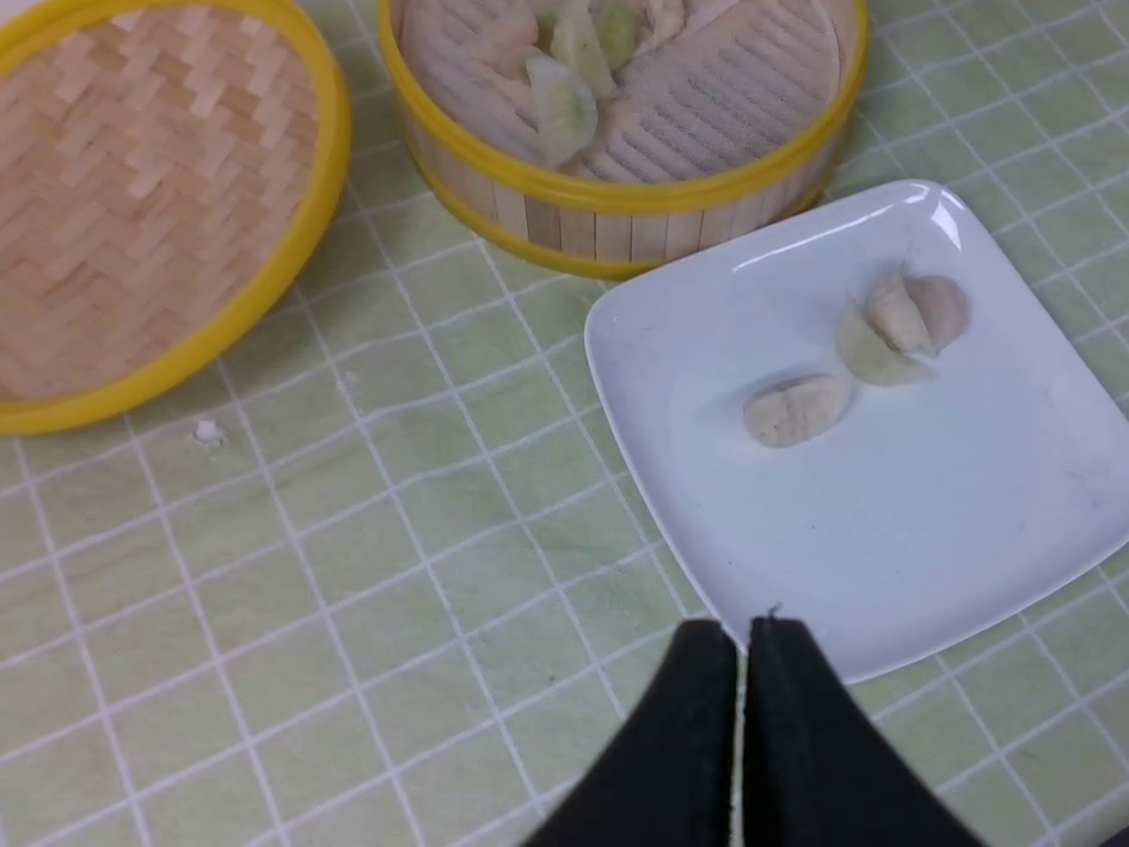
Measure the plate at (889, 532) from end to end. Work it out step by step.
Physical span ≈ 23.6 cm
Edges: (772, 226), (975, 632)
Span in the image = √((975 − 772)² + (632 − 226)²) = 454 px
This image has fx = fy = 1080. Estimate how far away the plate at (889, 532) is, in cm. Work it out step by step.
Distance from the camera = focal length × physical span ÷ span in the image = 1080 × 23.6 ÷ 454 = 56.1 cm
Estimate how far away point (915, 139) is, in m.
0.641
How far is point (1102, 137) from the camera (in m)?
0.654
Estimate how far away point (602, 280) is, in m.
0.576
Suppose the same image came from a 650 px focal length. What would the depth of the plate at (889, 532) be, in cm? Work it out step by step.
Distance from the camera = focal length × physical span ÷ span in the image = 650 × 23.6 ÷ 454 = 33.8 cm
